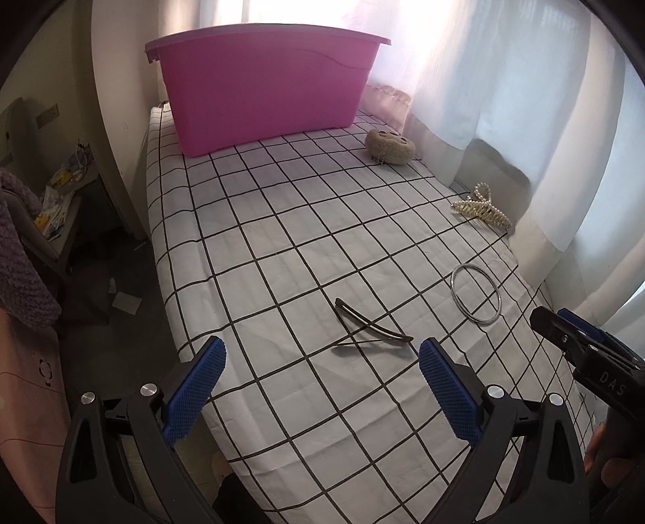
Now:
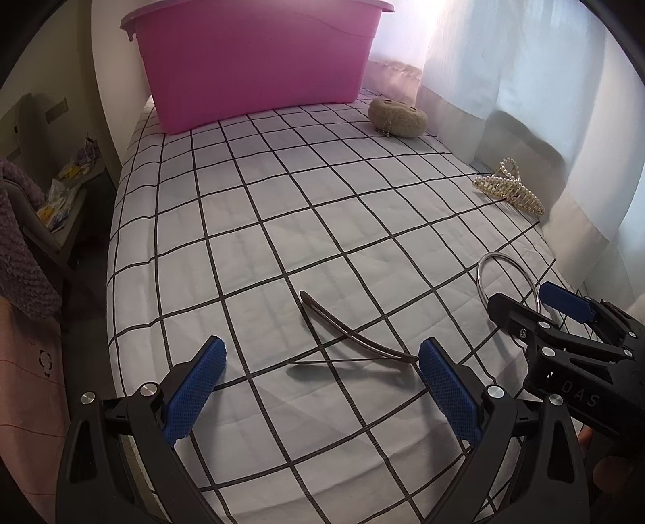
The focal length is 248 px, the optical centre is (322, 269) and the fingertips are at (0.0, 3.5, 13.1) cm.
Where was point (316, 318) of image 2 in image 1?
[346, 315]
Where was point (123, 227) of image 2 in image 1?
[173, 249]
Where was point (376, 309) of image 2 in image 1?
[383, 308]
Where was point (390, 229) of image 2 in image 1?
[388, 251]
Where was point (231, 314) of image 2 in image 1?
[286, 316]
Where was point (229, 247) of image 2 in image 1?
[275, 267]
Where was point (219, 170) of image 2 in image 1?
[249, 199]
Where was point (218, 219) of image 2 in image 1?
[261, 244]
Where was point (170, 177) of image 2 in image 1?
[205, 203]
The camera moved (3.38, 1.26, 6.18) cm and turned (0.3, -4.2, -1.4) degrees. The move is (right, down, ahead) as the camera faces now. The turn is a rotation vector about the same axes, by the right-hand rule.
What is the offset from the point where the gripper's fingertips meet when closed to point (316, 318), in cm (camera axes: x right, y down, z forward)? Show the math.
Match in image 1: (346, 315)
Lens distortion: small
Without the rotation = (346, 315) rotated by (-0.3, 4.2, 1.4) degrees = (363, 318)
Shift in x = 363 - 316 = 47 px
Pixels from centre = 363 - 322 = 41 px
Depth = (focal length * move right - pixels from centre * move ahead) / shift = (248 * 3.38 - 41 * 6.18) / 47 = (838.24 - 253.38) / 47 = 584.86 / 47 = 12.4 cm
Right of the camera = (x - centre x) * depth / focal length = (316 - 322) * 12.4 / 248 = -0.3 cm
Down from the camera = (y - centre y) * depth / focal length = (318 - 269) * 12.4 / 248 = 2.5 cm
From the fingertips = (right, down, depth) - fingertips = (-0.3, 2.5, 12.4) - (0.0, 3.5, 13.1) = (-0.3, -1.0, -0.7) cm
Would the fingertips close on that exact spot? maybe
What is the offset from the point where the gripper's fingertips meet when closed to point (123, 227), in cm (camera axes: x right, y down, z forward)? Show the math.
Match in image 1: (173, 249)
Lens distortion: too large to triangulate
Depth ~ 14.7 cm
Right of the camera ~ -15.8 cm
Down from the camera ~ -3.4 cm
From the fingertips = (right, down, depth) - fingertips = (-15.8, -3.4, 14.7) - (0.0, 3.5, 13.1) = (-15.8, -6.9, 1.6) cm
Would the fingertips close on that exact spot? no
